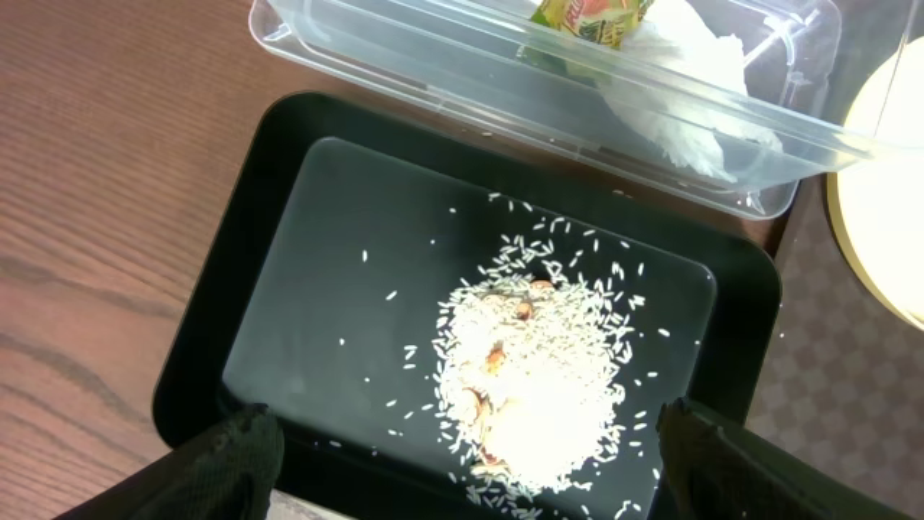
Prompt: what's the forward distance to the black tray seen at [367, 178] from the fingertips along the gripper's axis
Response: 19.0 cm.

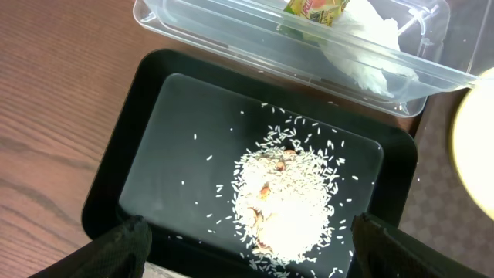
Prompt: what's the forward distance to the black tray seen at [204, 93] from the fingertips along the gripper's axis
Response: 19.2 cm.

